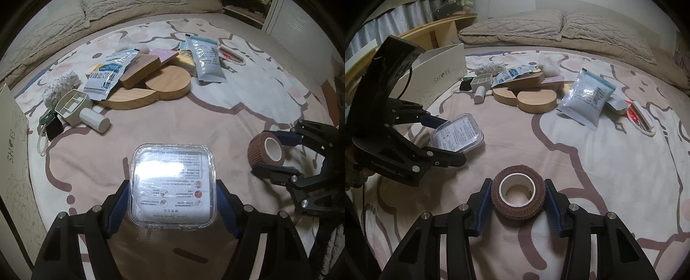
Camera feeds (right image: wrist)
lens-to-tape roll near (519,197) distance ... 12.3 cm.
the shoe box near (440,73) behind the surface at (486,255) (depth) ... 17.7 cm.
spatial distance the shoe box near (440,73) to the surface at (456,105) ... 13.5 cm.
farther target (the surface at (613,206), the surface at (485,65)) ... The surface at (485,65).
